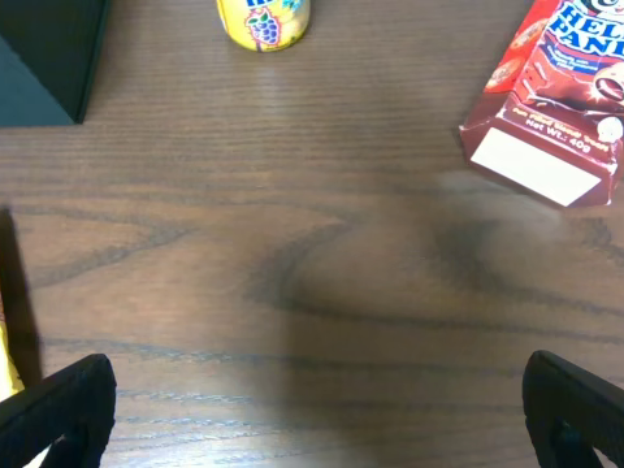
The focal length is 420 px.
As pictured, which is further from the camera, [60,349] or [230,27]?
[230,27]

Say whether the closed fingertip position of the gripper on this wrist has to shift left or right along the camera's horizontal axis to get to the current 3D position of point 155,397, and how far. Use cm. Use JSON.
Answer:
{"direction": "left", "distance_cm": 7.0}

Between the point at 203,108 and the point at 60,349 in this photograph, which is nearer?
the point at 60,349

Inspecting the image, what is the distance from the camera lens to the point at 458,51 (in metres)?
0.262

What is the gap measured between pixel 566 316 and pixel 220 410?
168 mm

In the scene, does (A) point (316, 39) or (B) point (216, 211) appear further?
(A) point (316, 39)

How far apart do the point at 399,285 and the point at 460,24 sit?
18.1 cm

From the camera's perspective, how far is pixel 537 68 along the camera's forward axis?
206 mm

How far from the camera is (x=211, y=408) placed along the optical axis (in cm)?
18.8

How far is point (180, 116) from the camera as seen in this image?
0.245 meters

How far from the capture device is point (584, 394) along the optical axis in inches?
2.86

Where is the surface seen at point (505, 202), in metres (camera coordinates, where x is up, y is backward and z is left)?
(0.017, -0.224, -0.103)

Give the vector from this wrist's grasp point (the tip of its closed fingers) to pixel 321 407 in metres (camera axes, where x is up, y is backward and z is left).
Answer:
(-0.043, -0.093, -0.005)

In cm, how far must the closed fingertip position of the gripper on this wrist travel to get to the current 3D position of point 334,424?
10.4

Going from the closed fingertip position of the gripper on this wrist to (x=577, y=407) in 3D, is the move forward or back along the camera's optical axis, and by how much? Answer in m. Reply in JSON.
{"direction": "back", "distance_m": 0.023}

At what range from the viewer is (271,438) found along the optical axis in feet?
0.601

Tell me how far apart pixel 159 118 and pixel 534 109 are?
200mm

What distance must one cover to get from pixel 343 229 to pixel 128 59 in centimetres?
17.5

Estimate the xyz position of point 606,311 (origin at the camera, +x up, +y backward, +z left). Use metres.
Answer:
(-0.037, -0.202, -0.142)

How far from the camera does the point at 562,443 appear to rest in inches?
3.08

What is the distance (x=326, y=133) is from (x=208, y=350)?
133mm

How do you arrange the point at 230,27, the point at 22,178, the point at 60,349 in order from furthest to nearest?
the point at 230,27 → the point at 22,178 → the point at 60,349

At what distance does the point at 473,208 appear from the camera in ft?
0.731

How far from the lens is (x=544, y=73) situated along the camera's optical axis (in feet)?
0.672

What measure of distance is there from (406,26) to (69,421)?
27.6cm

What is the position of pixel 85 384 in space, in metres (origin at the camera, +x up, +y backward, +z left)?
(-0.031, -0.088, 0.047)

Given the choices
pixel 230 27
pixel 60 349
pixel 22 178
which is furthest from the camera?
pixel 230 27
